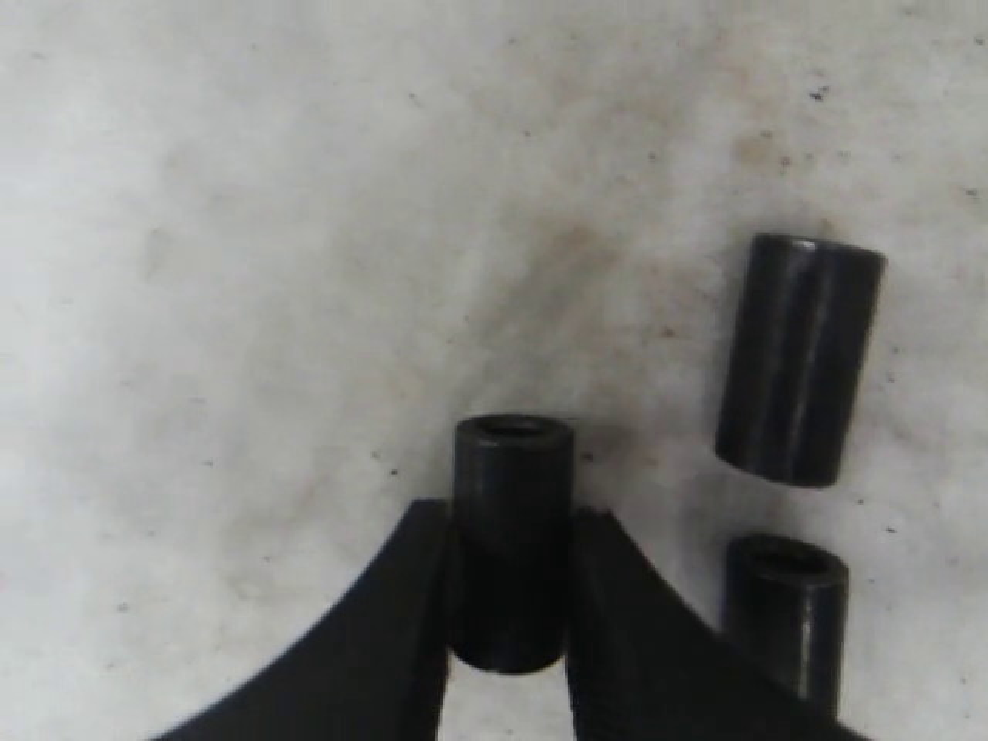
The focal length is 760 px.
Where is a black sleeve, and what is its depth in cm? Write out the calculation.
Pixel: (513, 494)
Edges: (503, 672), (516, 414)
Apparent size = sqrt((516 - 503)**2 + (672 - 414)**2) = 258 px
True size ~ 3.6 cm
Depth = focal length * true size / apparent size = 760 * 3.6 / 258 = 10.6 cm
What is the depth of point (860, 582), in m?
0.13
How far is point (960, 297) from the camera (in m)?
0.12
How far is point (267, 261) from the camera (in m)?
0.12
